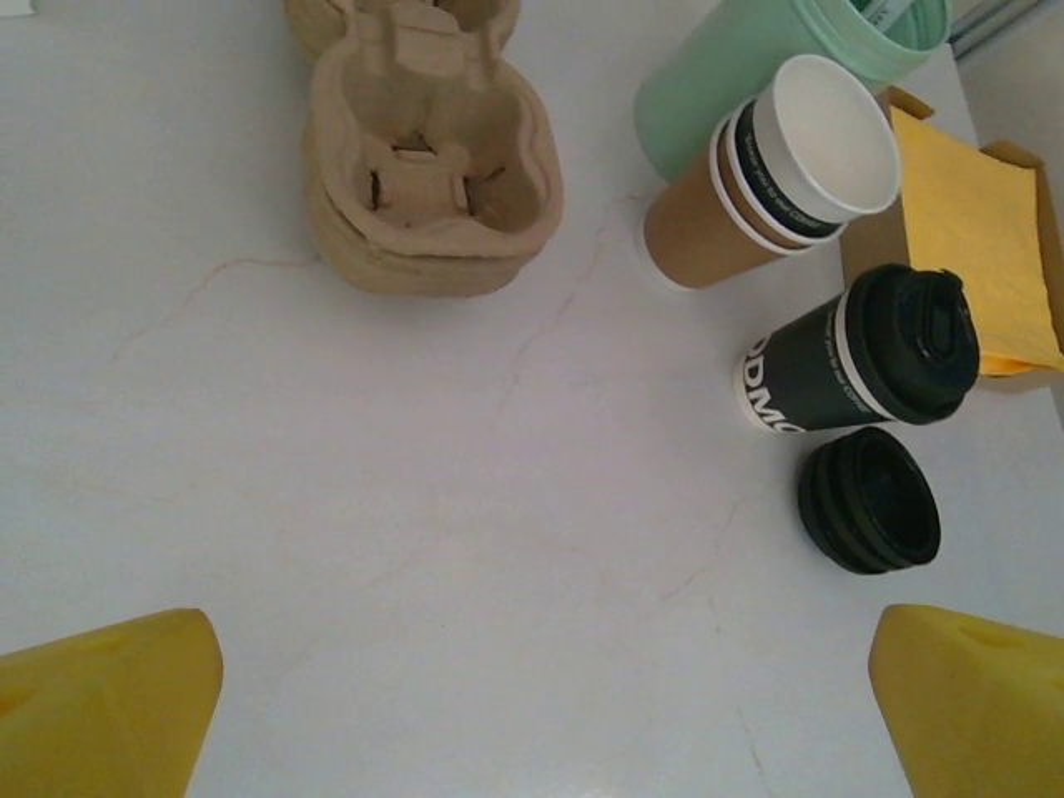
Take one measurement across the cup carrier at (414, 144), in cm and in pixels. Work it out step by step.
Real size: about 10.9 cm
Opposite edges: (305, 155), (551, 132)
Apparent size = sqrt((551 - 305)^2 + (155 - 132)^2) = 247 px
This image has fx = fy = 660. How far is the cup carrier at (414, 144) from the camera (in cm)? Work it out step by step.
Distance = focal length * real size / apparent size = 660 * 10.9 / 247 = 29.1 cm
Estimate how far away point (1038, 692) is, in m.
0.07
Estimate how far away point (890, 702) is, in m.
0.09
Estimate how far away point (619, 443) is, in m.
0.38
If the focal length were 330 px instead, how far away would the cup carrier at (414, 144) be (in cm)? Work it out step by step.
Distance = focal length * real size / apparent size = 330 * 10.9 / 247 = 14.6 cm
